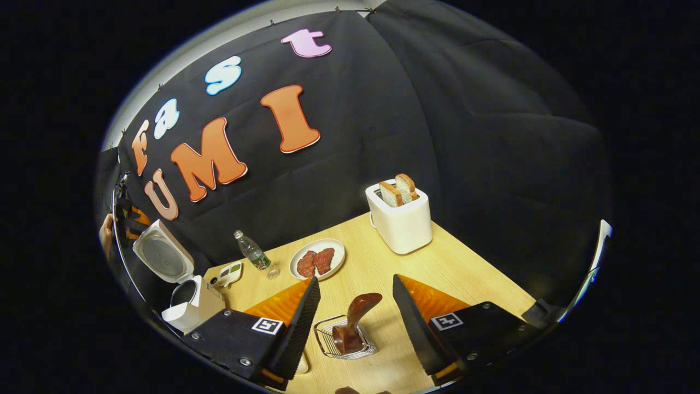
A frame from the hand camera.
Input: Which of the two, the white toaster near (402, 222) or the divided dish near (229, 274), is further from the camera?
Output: Farther: the divided dish
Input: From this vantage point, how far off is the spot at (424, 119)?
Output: That's 67.4cm.
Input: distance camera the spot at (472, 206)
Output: Maybe 61.2cm.
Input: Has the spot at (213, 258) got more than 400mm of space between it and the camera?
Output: Yes.
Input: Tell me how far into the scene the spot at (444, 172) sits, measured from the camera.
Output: Around 70.7cm.
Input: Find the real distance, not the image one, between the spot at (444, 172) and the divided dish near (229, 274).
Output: That's roughly 113.1cm.
